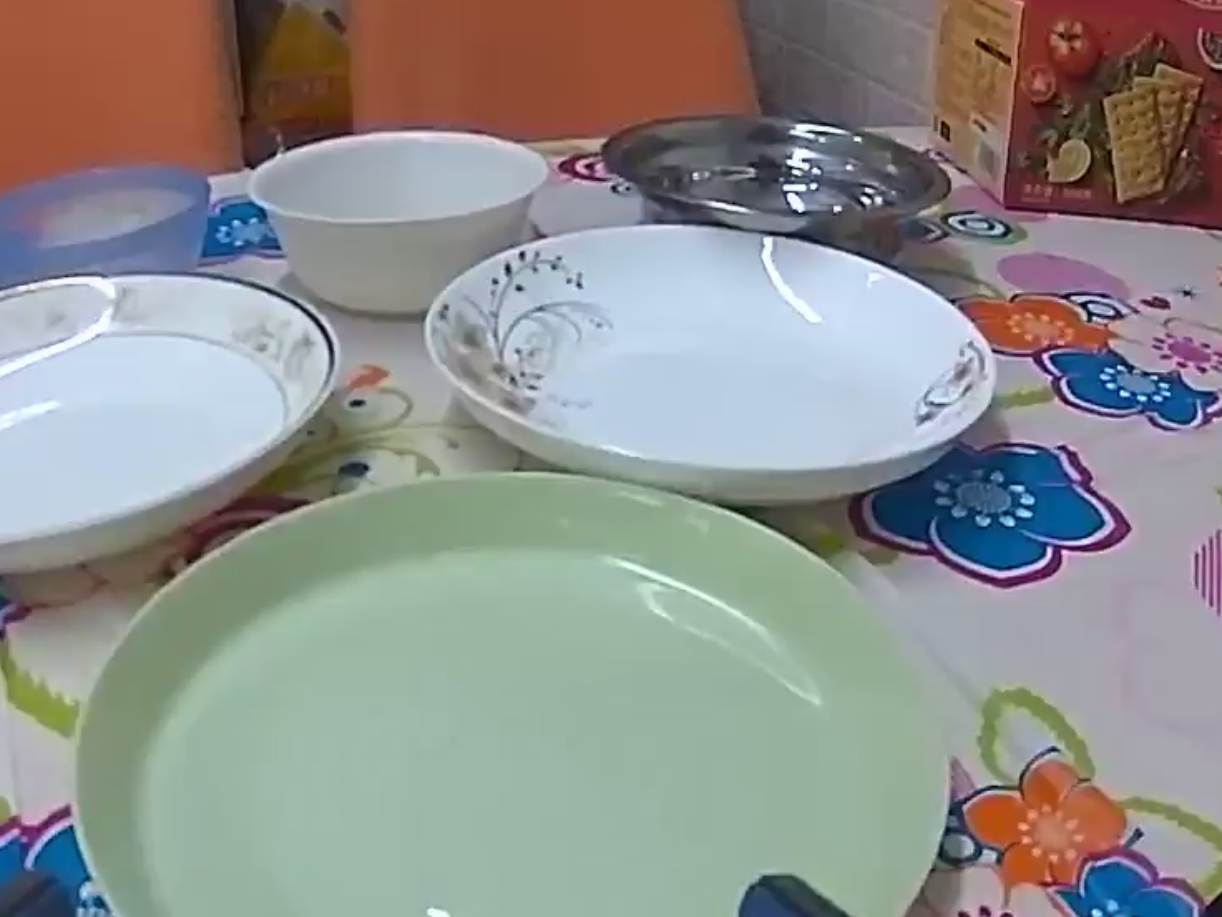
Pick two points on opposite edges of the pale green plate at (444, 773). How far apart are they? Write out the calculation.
True span ≈ 17.7 cm
Opposite edges: (78, 782), (943, 782)
Span in pixels = 943 - 78 = 865 px
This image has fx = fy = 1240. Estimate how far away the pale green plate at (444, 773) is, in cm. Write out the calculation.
Distance = focal length × true span / span in pixels = 1240 × 17.7 / 865 = 25.4 cm
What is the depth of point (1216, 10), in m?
0.495
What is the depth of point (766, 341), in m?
0.429
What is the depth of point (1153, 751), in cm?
25.9
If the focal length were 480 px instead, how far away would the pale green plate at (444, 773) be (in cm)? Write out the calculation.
Distance = focal length × true span / span in pixels = 480 × 17.7 / 865 = 9.8 cm
